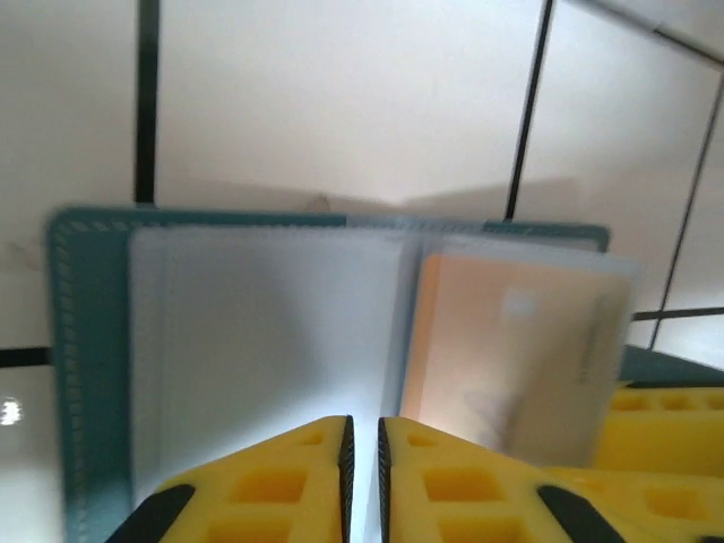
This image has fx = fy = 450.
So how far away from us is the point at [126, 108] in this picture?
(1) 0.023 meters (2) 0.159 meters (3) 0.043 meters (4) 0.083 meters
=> (4) 0.083 meters
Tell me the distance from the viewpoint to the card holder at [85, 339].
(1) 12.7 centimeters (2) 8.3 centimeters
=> (2) 8.3 centimeters
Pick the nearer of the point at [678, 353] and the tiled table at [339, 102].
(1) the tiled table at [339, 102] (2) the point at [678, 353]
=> (1) the tiled table at [339, 102]
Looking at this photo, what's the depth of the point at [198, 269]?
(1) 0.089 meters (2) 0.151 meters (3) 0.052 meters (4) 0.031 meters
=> (1) 0.089 meters
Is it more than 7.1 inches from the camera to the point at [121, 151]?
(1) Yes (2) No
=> (2) No
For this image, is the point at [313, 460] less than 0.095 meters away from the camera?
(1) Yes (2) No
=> (1) Yes
